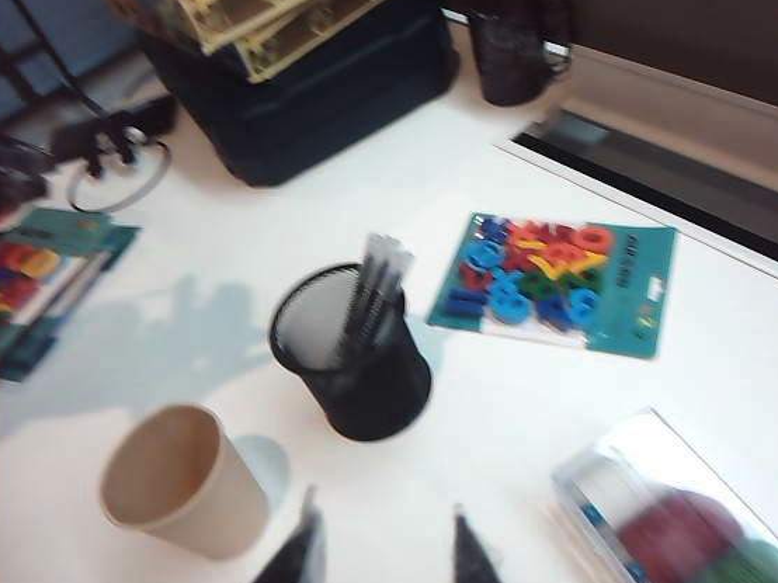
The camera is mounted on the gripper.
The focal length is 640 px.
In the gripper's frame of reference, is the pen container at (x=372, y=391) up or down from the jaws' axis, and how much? Move 7.7 inches down.
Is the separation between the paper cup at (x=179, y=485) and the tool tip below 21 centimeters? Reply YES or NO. NO.
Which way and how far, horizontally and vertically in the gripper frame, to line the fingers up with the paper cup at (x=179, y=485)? The gripper should go 6.6 inches left and 9.9 inches down.
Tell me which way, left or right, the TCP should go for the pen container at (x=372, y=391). Easy: left.
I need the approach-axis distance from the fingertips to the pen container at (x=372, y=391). Close to 9.7 inches.
